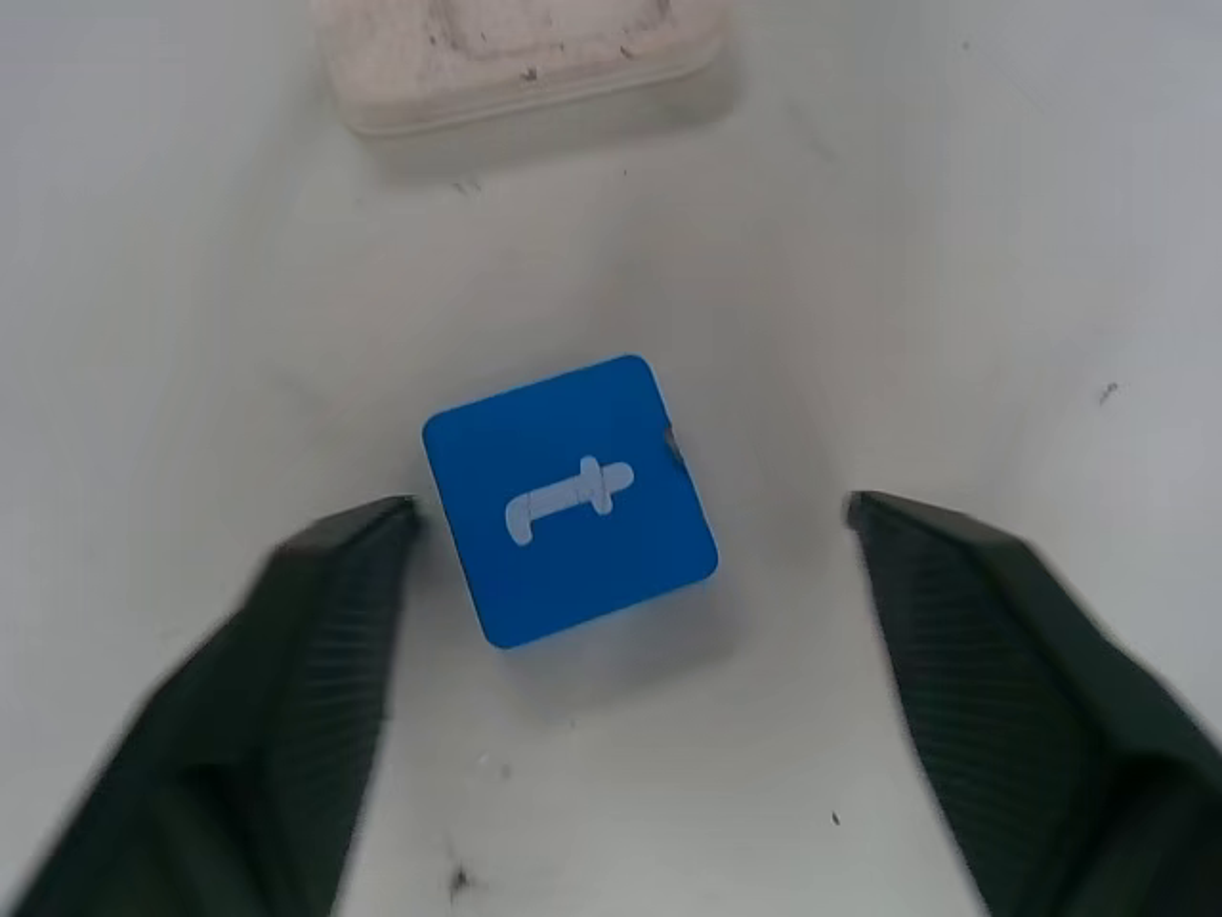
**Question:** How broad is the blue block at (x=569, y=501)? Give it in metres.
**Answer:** I'd estimate 0.030 metres.

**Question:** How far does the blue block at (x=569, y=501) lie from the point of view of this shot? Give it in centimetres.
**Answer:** 9.3 centimetres or so.

